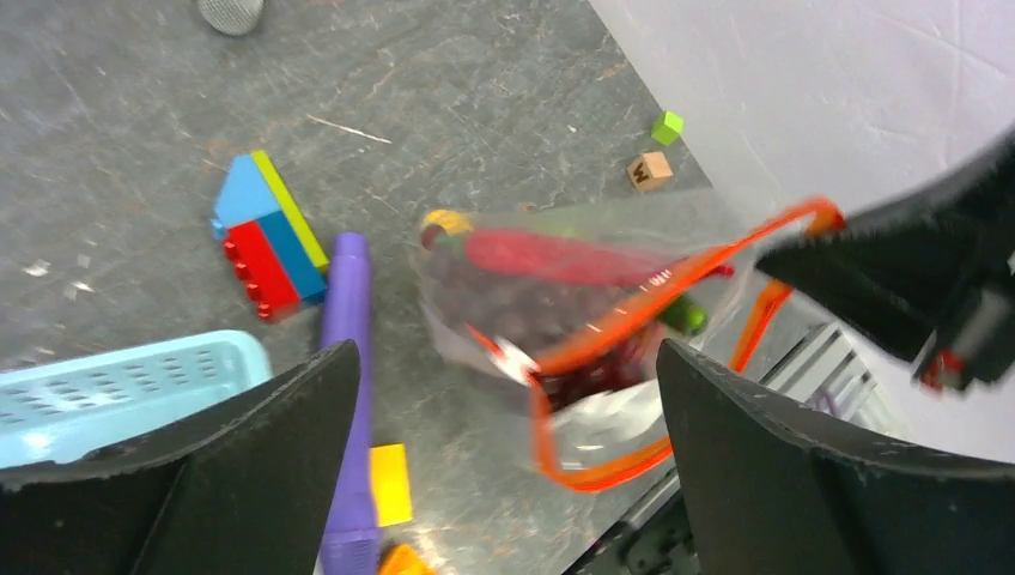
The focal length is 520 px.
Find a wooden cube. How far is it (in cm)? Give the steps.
Position in the image: (650, 173)
Edge pixels: (630, 180), (667, 162)
Size in the image = √((667 − 630)² + (180 − 162)²) = 41 px
Actual size ≈ 4.1 cm
Depth = focal length × actual size ÷ size in the image = 520 × 4.1 ÷ 41 = 52.0 cm
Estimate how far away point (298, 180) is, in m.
0.400
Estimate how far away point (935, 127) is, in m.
0.470
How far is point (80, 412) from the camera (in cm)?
28.7
